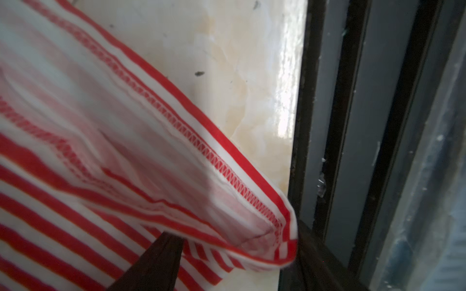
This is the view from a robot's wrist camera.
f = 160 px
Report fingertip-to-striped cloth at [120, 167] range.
70mm in a straight line.
